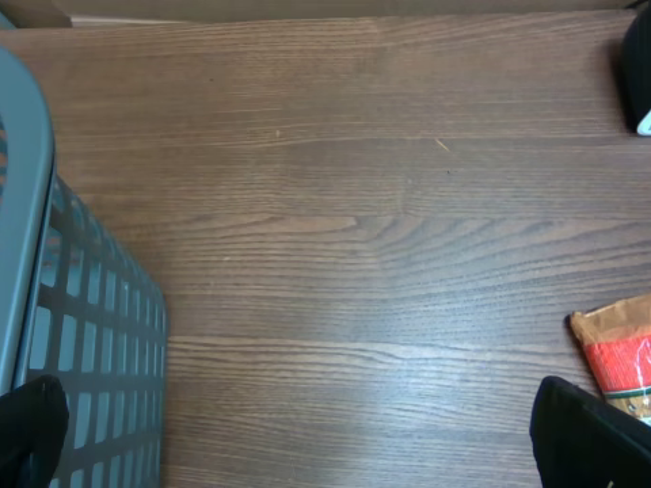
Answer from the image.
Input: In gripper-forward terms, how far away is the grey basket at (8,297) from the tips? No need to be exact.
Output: 5 centimetres or so.
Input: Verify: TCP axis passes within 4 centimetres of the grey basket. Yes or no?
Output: No
